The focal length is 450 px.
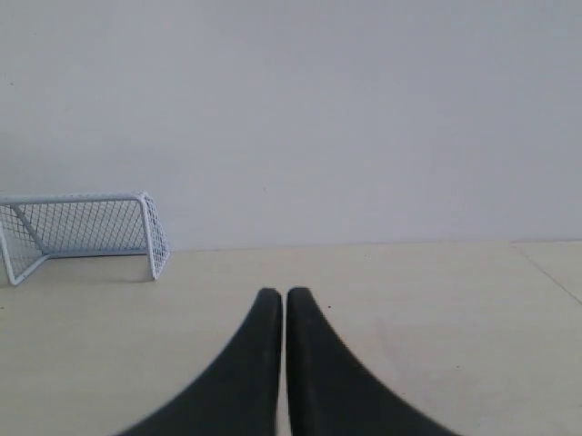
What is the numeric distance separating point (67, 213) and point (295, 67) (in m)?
0.39

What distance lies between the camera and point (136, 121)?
623 mm

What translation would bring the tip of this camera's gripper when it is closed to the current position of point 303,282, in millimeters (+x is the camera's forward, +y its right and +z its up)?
(483, 19, -81)

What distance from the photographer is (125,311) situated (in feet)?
1.82

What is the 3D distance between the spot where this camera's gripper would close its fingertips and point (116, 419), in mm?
352

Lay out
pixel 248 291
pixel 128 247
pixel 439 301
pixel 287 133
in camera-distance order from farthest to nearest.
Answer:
1. pixel 128 247
2. pixel 287 133
3. pixel 248 291
4. pixel 439 301

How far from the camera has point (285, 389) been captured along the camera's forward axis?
0.41 meters

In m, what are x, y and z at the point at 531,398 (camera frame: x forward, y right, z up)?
(0.401, 0.215, -0.177)

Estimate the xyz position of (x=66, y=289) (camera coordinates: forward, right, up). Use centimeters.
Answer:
(61.1, -30.1, -12.1)

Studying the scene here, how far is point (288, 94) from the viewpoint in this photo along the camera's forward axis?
61.2 centimetres

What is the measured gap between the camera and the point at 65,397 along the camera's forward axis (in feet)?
1.38

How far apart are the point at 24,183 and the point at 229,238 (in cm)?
30.7

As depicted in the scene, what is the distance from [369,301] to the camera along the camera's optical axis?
55.7 cm

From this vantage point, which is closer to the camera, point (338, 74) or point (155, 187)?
point (338, 74)

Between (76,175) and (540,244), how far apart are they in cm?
70.2

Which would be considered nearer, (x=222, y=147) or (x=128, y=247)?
(x=222, y=147)

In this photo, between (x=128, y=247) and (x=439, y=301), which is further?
(x=128, y=247)

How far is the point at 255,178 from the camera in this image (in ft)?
2.17

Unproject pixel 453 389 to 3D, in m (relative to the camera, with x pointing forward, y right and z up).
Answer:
(0.415, 0.150, -0.174)

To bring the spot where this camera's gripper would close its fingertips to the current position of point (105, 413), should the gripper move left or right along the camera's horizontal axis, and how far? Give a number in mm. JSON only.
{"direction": "left", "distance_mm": 163}

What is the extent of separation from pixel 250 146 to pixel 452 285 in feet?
1.09

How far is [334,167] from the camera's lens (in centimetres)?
65.5

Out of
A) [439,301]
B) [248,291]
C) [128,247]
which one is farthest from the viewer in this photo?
[128,247]

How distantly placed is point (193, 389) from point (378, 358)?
42.2cm

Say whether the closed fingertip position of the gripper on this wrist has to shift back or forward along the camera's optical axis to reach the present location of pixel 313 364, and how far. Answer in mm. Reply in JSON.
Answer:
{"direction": "back", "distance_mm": 41}

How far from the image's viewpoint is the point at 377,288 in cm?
58.5

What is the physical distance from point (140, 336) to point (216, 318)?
8.6cm
